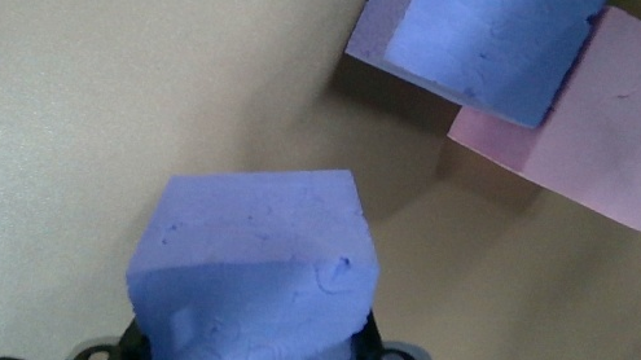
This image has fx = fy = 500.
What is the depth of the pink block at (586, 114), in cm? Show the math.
Real size ~ 6.3 cm
Opposite edges: (547, 188), (637, 20)
Apparent size = sqrt((637 - 547)**2 + (188 - 20)**2) = 191 px
Distance from the camera = focal length * real size / apparent size = 500 * 6.3 / 191 = 16.5 cm
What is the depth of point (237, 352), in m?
0.126
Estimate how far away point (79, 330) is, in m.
0.227
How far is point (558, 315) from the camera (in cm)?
26.1
